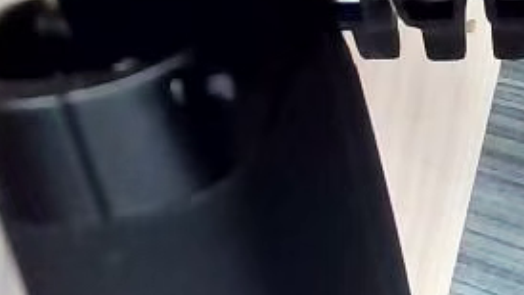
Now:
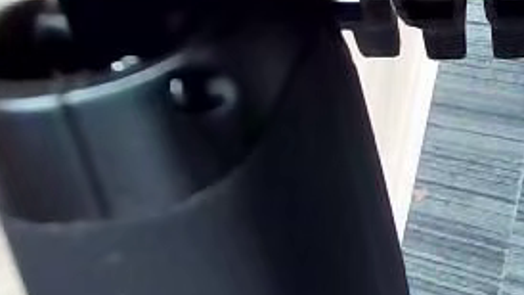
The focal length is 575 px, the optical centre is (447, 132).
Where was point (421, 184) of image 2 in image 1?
hidden
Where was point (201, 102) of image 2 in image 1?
on the gripper
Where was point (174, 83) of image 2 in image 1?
on the gripper
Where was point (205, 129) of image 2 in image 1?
on the gripper
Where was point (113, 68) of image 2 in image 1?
on the gripper
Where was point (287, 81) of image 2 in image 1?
on the gripper
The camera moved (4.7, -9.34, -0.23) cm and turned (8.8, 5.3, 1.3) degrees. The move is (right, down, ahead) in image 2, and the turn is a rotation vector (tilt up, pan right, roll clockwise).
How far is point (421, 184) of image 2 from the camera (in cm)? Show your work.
Same point in image 1: hidden, so can't triangulate
Depth ≈ 63.8 cm
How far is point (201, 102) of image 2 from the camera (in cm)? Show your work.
Same point in image 1: it moves with the camera, so can't triangulate
Depth ≈ 5.0 cm
